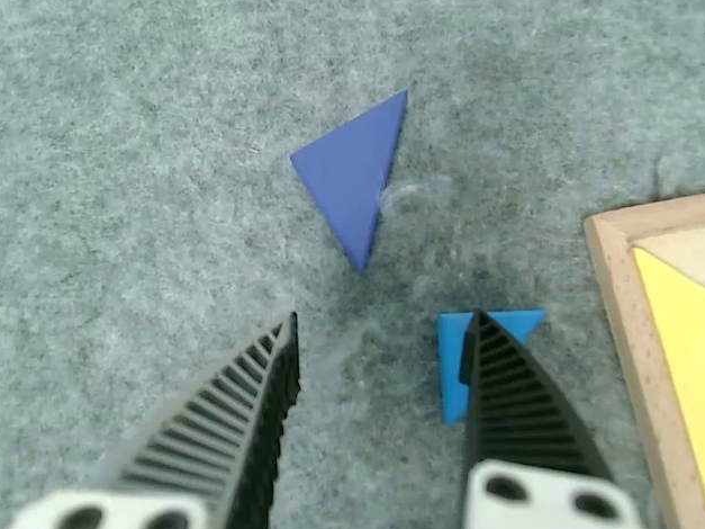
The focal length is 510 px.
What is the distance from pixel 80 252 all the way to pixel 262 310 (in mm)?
68

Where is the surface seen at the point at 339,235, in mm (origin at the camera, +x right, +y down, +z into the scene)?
(-5, -10, 169)

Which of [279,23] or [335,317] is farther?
[279,23]

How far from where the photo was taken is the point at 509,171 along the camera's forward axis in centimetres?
18.1

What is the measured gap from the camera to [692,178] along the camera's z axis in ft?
0.585

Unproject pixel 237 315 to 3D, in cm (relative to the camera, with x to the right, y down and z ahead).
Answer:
(-3.9, 1.7, 17.3)

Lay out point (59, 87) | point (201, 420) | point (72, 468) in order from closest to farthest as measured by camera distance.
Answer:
point (201, 420) < point (72, 468) < point (59, 87)

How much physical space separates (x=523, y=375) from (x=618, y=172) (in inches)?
4.33

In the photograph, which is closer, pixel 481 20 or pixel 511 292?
pixel 511 292

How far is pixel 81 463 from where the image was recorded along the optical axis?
0.166 meters

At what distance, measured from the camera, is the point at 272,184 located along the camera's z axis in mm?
182

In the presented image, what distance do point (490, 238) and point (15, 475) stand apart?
17.7 cm

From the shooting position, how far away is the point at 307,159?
0.573 ft

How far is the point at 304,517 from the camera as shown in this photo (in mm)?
160

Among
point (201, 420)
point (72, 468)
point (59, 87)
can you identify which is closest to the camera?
point (201, 420)

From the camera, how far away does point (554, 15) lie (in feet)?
0.630

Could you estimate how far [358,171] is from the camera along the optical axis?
0.568ft

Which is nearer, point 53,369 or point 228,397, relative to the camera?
point 228,397

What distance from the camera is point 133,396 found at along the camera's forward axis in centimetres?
16.9

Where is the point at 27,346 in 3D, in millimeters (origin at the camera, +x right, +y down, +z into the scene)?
(-111, 28, 173)

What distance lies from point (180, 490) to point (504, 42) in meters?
0.182

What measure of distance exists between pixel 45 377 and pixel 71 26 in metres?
0.132
